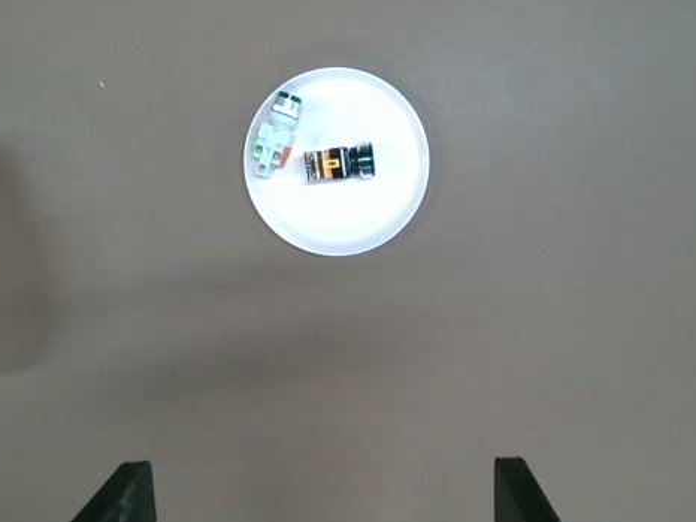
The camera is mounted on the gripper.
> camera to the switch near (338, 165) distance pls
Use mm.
559 millimeters
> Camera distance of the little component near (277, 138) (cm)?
55.5 centimeters
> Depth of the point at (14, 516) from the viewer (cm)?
67.0 centimeters
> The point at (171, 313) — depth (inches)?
24.6 inches
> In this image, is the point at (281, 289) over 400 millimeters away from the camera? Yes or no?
Yes
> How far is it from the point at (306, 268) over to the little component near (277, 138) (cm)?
13.9 centimeters
